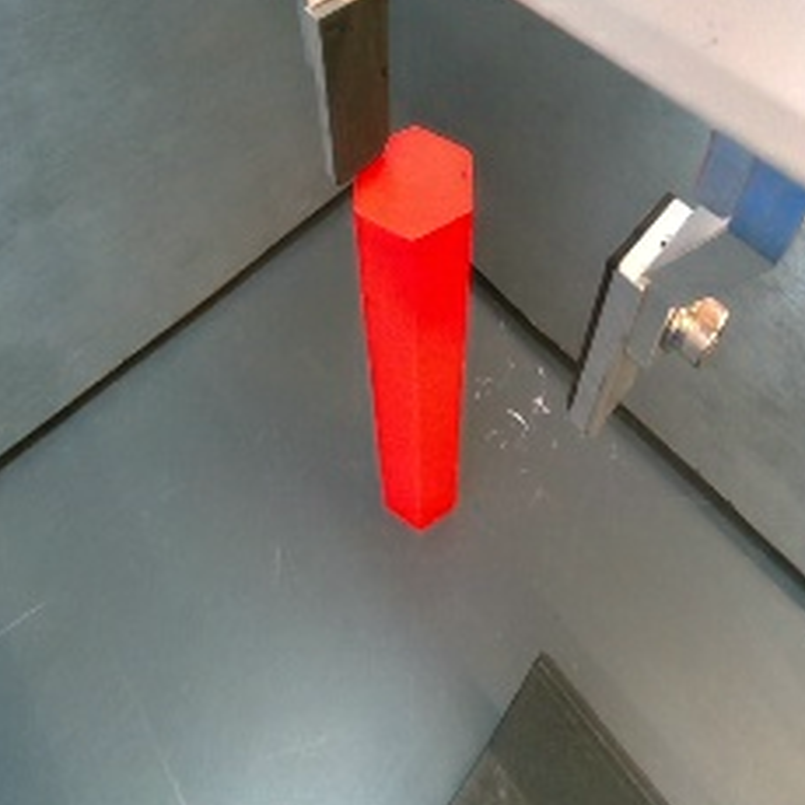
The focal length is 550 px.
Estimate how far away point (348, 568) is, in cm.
26.9
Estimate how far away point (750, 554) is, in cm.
27.3
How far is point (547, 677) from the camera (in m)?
0.212
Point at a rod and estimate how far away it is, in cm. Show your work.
Position in the image: (418, 327)
Edge pixels: (365, 329), (467, 329)
Span in pixels = 467 − 365 = 102 px
Physical span ≈ 3.6 cm
Depth = focal length × physical span ÷ span in pixels = 550 × 3.6 ÷ 102 = 19.4 cm
